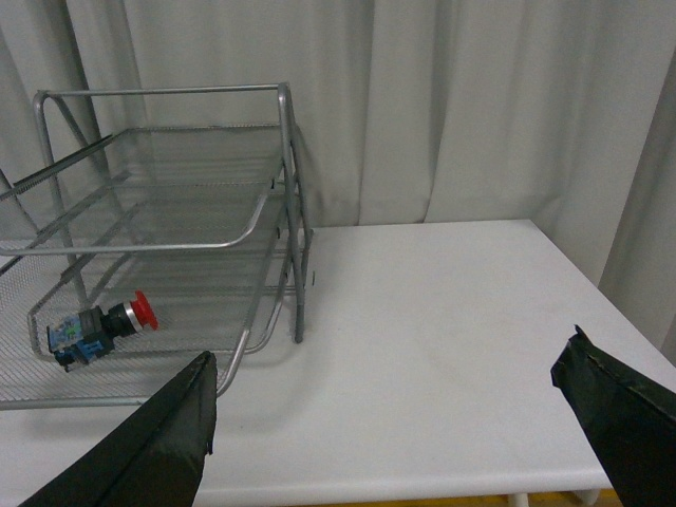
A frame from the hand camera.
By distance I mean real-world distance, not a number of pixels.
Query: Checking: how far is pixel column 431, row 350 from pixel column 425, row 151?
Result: roughly 0.342 m
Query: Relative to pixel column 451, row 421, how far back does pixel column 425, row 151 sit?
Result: roughly 0.282 m
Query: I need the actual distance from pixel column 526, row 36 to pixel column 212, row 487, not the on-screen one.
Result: roughly 0.669 m
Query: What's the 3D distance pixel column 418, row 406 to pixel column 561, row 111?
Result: roughly 0.520 m
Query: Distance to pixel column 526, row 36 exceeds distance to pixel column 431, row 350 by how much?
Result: roughly 0.103 m
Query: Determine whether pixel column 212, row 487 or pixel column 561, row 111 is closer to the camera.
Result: pixel column 212, row 487
